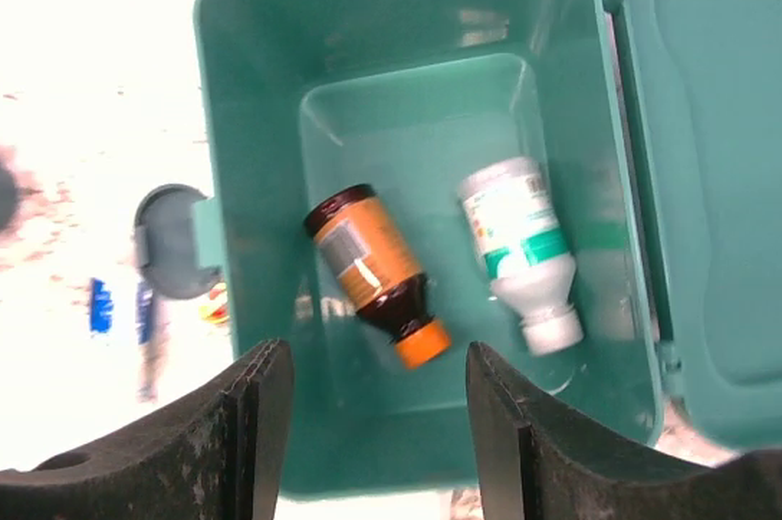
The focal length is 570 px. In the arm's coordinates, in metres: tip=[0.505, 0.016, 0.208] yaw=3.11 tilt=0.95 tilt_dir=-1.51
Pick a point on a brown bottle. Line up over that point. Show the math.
Brown bottle: at (373, 263)
Going straight down, the gripper lands at: (425, 338)
Error right in the image: about -0.025 m
Error up in the image: about 0.039 m
Image right, in the arm's axes = (cos(yaw), sin(yaw)) = (cos(3.11), sin(3.11)) = (-1.000, 0.032)
Image up, in the arm's axes = (-sin(yaw), cos(yaw)) = (-0.032, -1.000)
Move = error right * image right + error up * image up = -0.025 * (-1.000, 0.032) + 0.039 * (-0.032, -1.000) = (0.024, -0.040) m
Target = tip + move = (0.505, 0.016) + (0.024, -0.040) = (0.529, -0.024) m
Distance to move = sqrt(0.024^2 + (-0.040)^2) = 0.047 m
Lined up before moving (within 0.02 m)? 0.047 >= 0.02, so no
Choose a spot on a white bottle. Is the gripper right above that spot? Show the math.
White bottle: at (523, 252)
Going straight down, the gripper lands at: (425, 338)
Error right in the image: about 0.051 m
Error up in the image: about 0.043 m
Image right, in the arm's axes = (cos(yaw), sin(yaw)) = (cos(3.11), sin(3.11)) = (-1.000, 0.032)
Image up, in the arm's axes = (-sin(yaw), cos(yaw)) = (-0.032, -1.000)
Move = error right * image right + error up * image up = 0.051 * (-1.000, 0.032) + 0.043 * (-0.032, -1.000) = (-0.052, -0.041) m
Target = tip + move = (0.505, 0.016) + (-0.052, -0.041) = (0.453, -0.025) m
Distance to move = sqrt((-0.052)^2 + (-0.041)^2) = 0.066 m
Lined up (within 0.02 m)? 0.066 >= 0.02, so no
